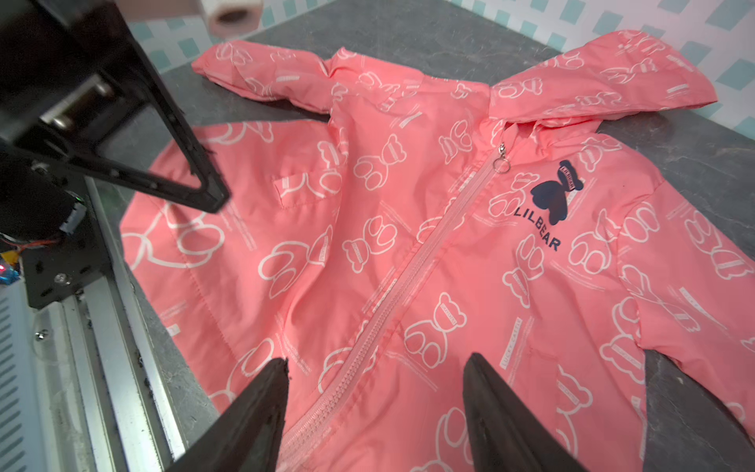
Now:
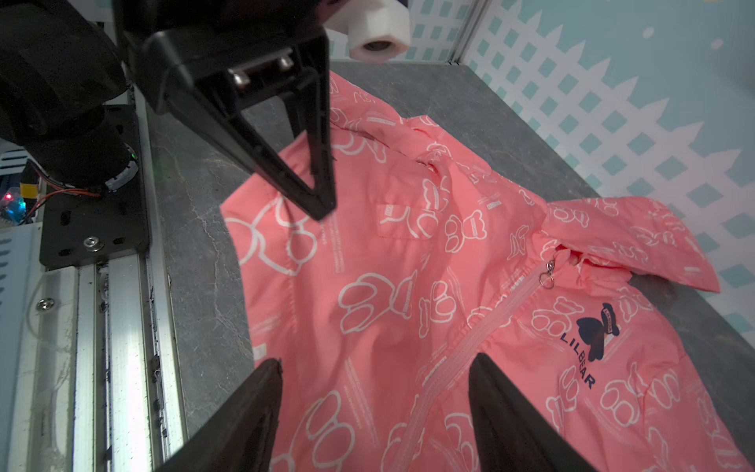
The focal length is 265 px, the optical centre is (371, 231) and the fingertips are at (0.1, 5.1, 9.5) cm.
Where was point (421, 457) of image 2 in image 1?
[375, 368]
